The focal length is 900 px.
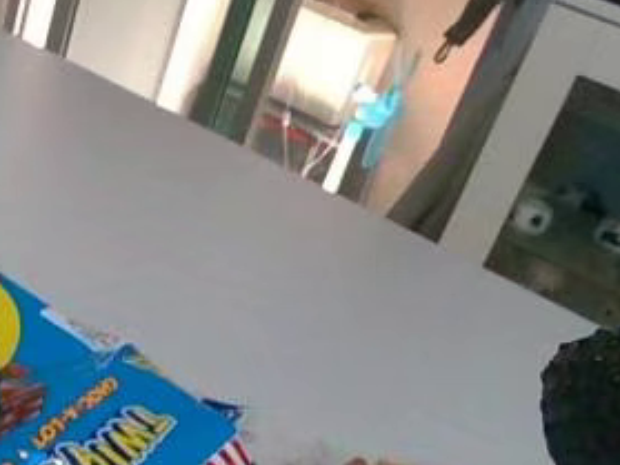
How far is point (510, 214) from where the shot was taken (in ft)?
3.47

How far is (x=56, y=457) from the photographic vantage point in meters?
0.24

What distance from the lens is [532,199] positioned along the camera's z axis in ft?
3.49

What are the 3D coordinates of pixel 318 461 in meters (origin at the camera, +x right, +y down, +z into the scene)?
(0.002, 0.088, 0.344)

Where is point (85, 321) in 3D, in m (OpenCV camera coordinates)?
(-0.097, 0.038, 0.376)

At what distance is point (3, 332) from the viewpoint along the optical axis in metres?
0.29

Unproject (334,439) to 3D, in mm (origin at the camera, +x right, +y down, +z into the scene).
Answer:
(9, 84, 363)

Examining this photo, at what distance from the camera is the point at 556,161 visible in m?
1.05

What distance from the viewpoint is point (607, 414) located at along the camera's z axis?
9.2 cm

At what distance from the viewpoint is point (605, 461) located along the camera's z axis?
3.63 inches

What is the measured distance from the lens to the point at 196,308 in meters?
0.42

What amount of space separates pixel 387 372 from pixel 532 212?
0.69m

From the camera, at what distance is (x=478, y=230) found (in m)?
1.07
